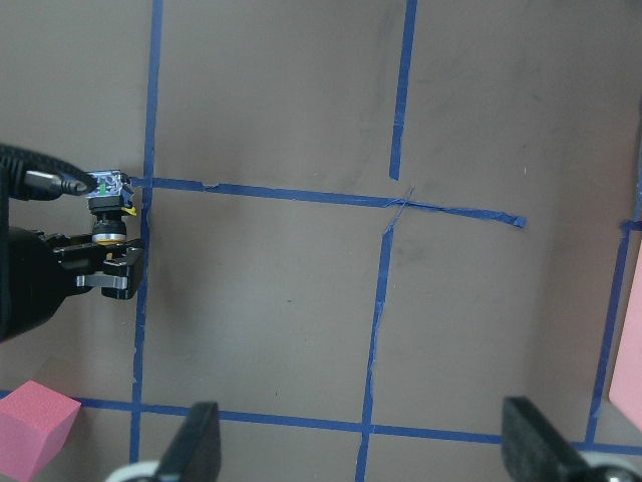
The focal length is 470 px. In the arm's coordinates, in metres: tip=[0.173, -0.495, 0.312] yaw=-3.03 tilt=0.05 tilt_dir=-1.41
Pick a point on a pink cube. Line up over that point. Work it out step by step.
Pink cube: pixel (36, 416)
Spot straight below the gripper: (339, 283)
Gap right in the picture ≈ -0.293 m
Gap up in the picture ≈ -0.117 m
Picture right, in the arm's axes = (cos(yaw), sin(yaw)) = (cos(-3.03), sin(-3.03)) = (-0.994, -0.111)
Picture up, in the arm's axes = (-sin(yaw), cos(yaw)) = (0.111, -0.994)
Move = gap right * picture right + gap up * picture up = -0.293 * (-0.994, -0.111) + (-0.117) * (0.111, -0.994) = (0.278, 0.149) m
Target = tip + move = (0.173, -0.495) + (0.278, 0.149) = (0.451, -0.346) m
Distance to move = sqrt(0.278^2 + 0.149^2) = 0.315 m
Lined up already (within 0.02 m)? 0.315 >= 0.02, so no
